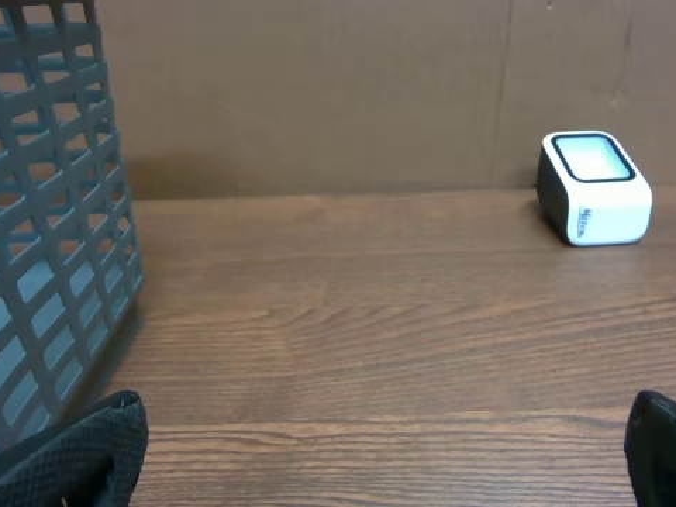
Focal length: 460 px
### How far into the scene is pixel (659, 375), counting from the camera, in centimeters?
30.5 centimeters

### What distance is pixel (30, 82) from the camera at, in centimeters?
24.1 centimeters

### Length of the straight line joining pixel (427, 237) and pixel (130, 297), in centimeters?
29.7 centimeters

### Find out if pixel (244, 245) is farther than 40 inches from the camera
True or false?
False

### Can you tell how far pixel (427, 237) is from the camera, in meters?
0.502 meters

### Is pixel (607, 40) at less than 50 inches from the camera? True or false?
True

